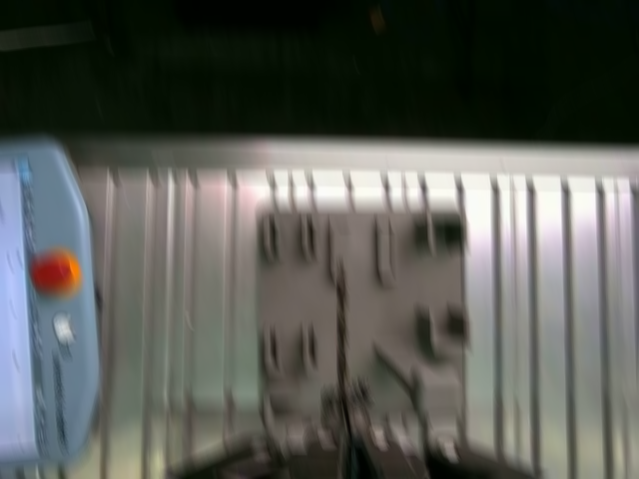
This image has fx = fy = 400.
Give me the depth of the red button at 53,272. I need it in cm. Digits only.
33.0
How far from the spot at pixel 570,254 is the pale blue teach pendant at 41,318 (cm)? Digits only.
52.5
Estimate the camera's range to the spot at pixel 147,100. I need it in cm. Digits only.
117.7
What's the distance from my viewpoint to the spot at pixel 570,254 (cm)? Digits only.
42.1
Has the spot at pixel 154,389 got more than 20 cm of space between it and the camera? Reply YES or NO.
YES.
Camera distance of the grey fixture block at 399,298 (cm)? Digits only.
40.1
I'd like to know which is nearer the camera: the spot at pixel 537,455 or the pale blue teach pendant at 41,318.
pale blue teach pendant at 41,318
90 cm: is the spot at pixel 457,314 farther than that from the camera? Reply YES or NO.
NO.
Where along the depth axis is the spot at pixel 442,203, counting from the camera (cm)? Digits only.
41.5
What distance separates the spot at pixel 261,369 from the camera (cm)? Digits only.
39.3
